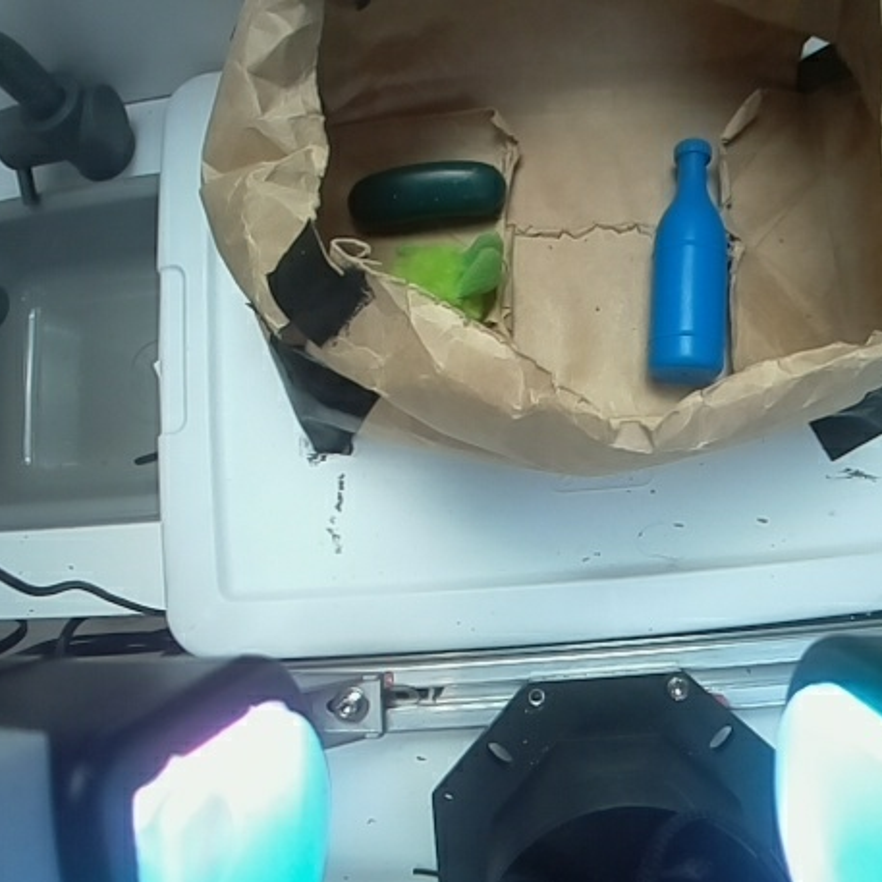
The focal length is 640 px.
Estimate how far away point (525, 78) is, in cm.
29.9
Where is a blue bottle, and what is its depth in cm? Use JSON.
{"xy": [688, 271], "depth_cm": 27.0}
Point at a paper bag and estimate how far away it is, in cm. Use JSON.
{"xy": [518, 415], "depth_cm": 17.1}
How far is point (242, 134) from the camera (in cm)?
20.1
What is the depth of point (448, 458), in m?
0.289
